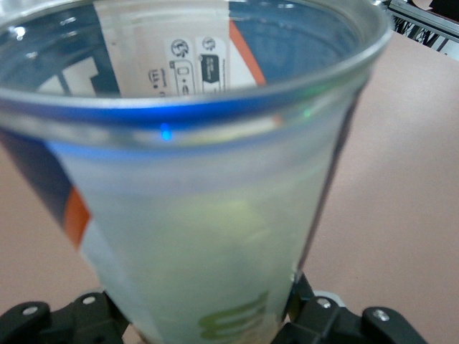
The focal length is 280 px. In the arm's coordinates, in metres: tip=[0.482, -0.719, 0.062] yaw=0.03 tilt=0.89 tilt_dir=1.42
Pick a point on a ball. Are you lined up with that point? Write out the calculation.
Ball: pixel (229, 244)
Where the gripper would land, going straight down: (214, 280)
Gap right in the image: about -0.007 m (measured parallel to the ground, though from here the point appears right of the landing spot)
Gap up in the image: about -0.024 m (measured parallel to the ground, though from here the point appears above the landing spot)
Image right, in the arm's axes = (cos(yaw), sin(yaw)) = (cos(0.03), sin(0.03)) = (1.000, 0.030)
Image up, in the arm's axes = (-sin(yaw), cos(yaw)) = (-0.030, 1.000)
Move = gap right * image right + gap up * image up = -0.007 * (1.000, 0.030) + (-0.024) * (-0.030, 1.000) = (-0.006, -0.024) m
Goal = tip + move = (0.482, -0.719) + (-0.006, -0.024) = (0.476, -0.743) m
Length of the move = sqrt((-0.006)^2 + (-0.024)^2) = 0.025 m
Lined up (within 0.02 m)? 0.025 >= 0.02, so no
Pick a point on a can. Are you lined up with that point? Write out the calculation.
Can: pixel (209, 216)
Where the gripper would land, going straight down: (214, 280)
Gap right in the image: about -0.015 m
Gap up in the image: about -0.020 m (measured parallel to the ground, though from here the point appears above the landing spot)
Image right, in the arm's axes = (cos(yaw), sin(yaw)) = (cos(0.03), sin(0.03)) = (1.000, 0.030)
Image up, in the arm's axes = (-sin(yaw), cos(yaw)) = (-0.030, 1.000)
Move = gap right * image right + gap up * image up = -0.015 * (1.000, 0.030) + (-0.020) * (-0.030, 1.000) = (-0.014, -0.020) m
Goal = tip + move = (0.482, -0.719) + (-0.014, -0.020) = (0.468, -0.739) m
Length of the move = sqrt((-0.014)^2 + (-0.020)^2) = 0.024 m
Lined up (within 0.02 m)? 0.024 >= 0.02, so no
